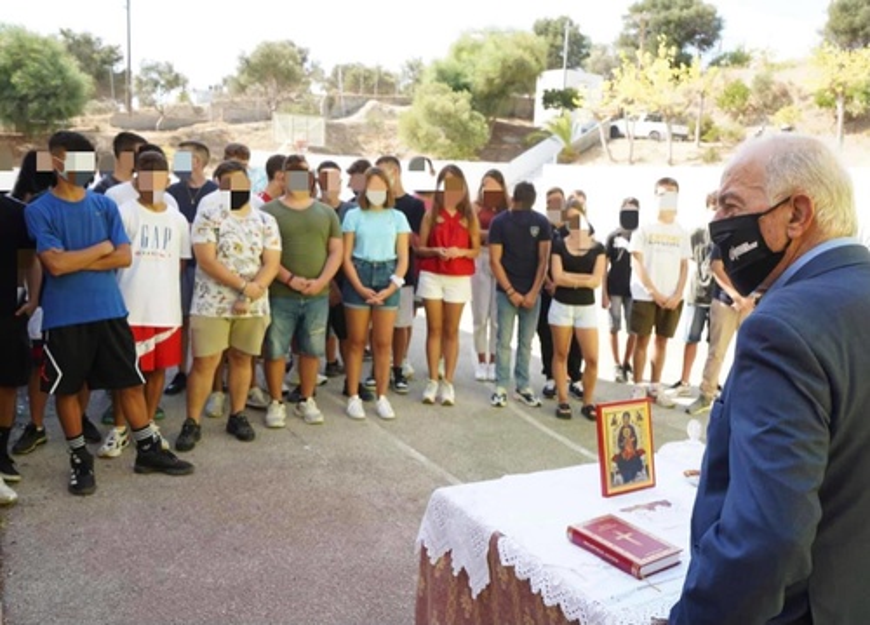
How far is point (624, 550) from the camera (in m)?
2.102
